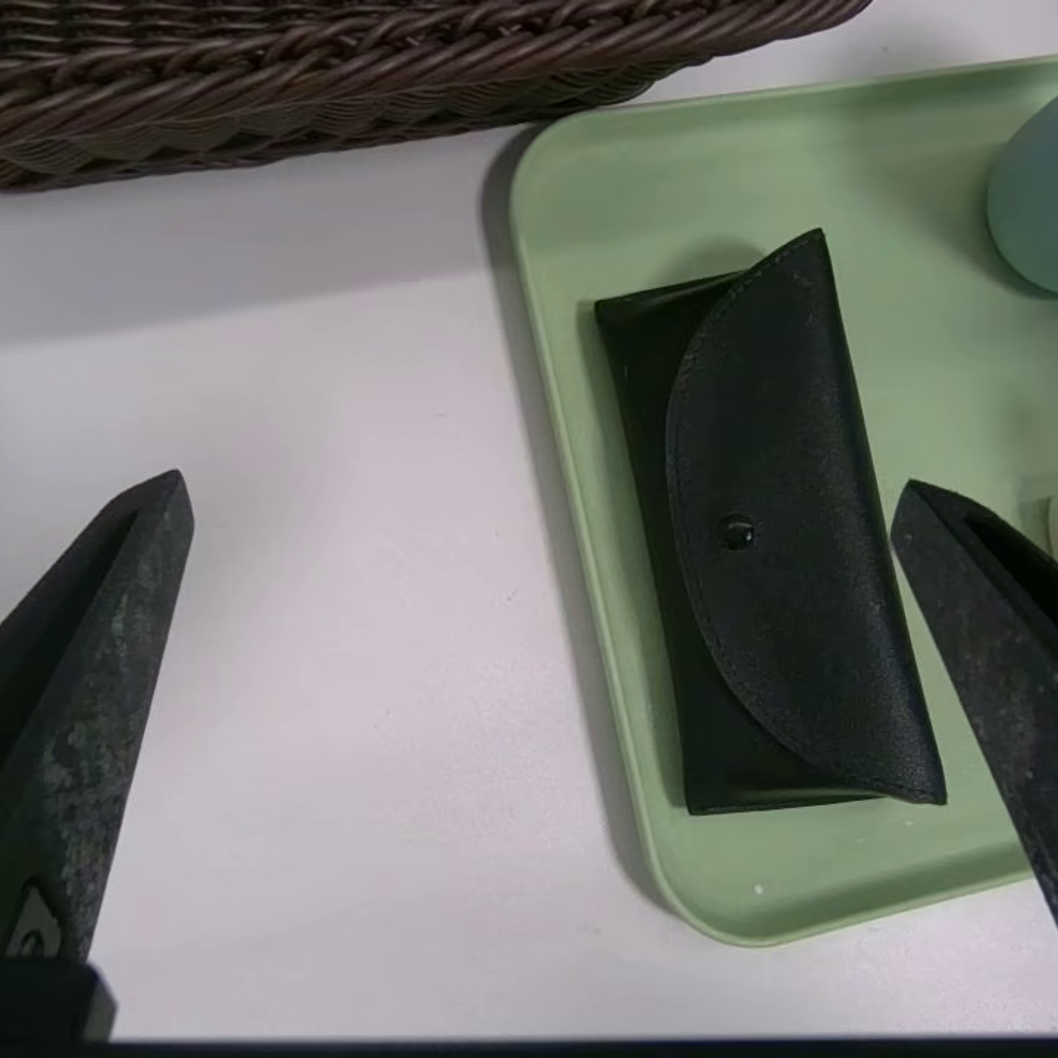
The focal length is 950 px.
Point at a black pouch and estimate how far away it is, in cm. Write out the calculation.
Position in the image: (803, 725)
Edges: (703, 281), (817, 802)
Size in the image = sqrt((817 - 703)**2 + (802 - 281)**2) = 533 px
True size ~ 16.0 cm
Depth = focal length * true size / size in the image = 950 * 16.0 / 533 = 28.5 cm
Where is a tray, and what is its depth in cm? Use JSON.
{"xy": [1038, 394], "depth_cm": 32.7}
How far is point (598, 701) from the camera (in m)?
0.296
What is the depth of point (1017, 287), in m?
0.332
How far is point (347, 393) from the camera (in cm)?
30.1
